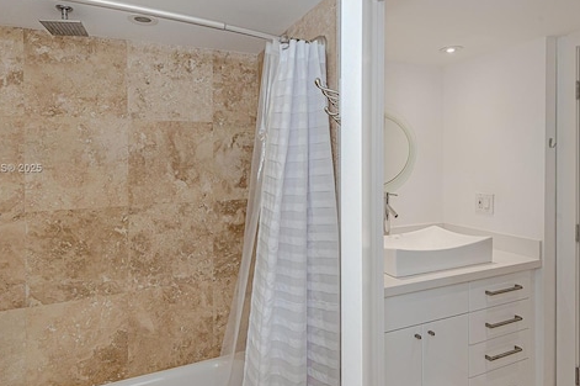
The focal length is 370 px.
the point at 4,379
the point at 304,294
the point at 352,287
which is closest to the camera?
the point at 352,287

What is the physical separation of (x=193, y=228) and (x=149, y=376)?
2.48 ft

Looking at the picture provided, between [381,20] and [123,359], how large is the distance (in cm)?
191

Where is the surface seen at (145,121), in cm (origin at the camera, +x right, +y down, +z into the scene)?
(-73, -37, 185)

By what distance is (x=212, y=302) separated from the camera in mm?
2060

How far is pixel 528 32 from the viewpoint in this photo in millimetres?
1879

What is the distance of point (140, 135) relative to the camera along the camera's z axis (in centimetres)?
184

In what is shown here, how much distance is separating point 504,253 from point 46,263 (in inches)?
94.9

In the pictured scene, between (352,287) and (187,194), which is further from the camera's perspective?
(187,194)

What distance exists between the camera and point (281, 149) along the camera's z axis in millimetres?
1282

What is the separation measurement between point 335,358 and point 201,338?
1037mm

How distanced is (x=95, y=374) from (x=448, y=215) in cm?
228

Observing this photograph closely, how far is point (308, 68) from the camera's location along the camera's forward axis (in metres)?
1.32

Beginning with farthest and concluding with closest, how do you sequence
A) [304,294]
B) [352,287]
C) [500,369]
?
[500,369], [304,294], [352,287]

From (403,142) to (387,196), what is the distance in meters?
0.39

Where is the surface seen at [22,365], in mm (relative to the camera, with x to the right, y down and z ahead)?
(-1218, 780, 1705)

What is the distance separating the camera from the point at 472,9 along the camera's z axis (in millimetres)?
1572

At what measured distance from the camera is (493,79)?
2.25 m

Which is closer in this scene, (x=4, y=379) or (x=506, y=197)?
(x=4, y=379)

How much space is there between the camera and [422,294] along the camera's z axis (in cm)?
173

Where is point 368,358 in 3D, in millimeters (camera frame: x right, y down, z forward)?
(87, 183, 431)

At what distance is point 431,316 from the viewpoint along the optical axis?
1.76 m

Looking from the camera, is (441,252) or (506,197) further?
(506,197)
